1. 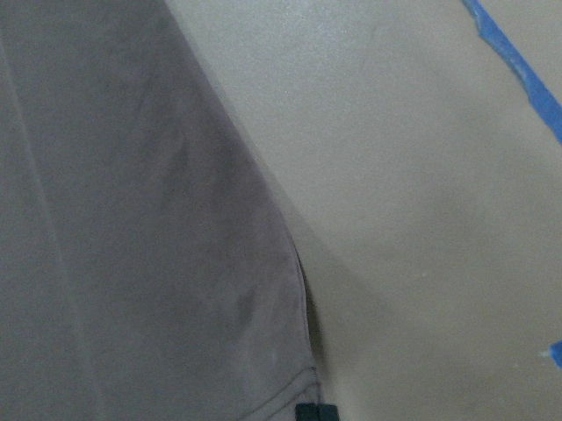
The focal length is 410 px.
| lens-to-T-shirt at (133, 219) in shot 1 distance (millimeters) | 235 |
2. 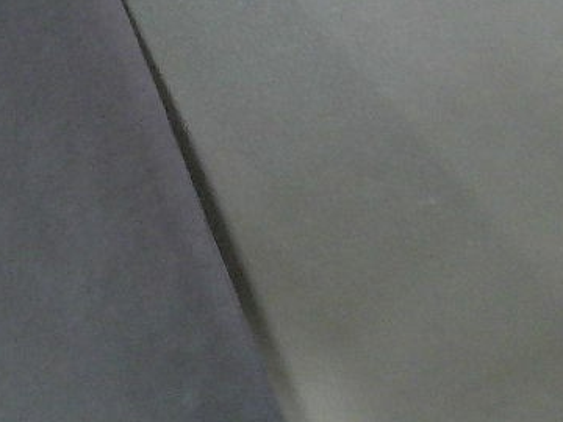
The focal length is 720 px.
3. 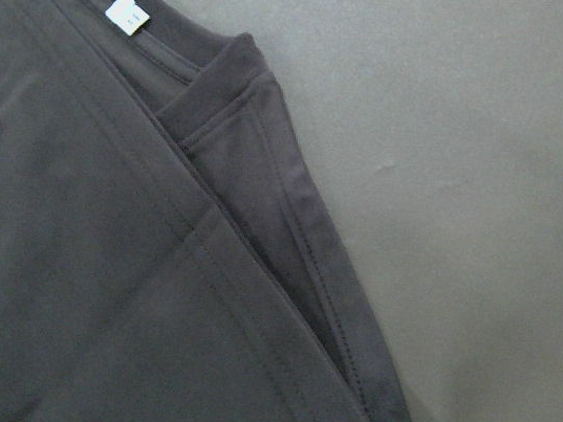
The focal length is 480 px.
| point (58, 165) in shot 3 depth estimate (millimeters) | 214 |
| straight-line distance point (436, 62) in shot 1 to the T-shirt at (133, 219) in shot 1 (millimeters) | 185 |
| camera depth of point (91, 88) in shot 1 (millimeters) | 254 |
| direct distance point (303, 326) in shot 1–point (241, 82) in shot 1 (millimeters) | 137 |
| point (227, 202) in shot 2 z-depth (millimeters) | 229 |
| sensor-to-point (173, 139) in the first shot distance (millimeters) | 235 |
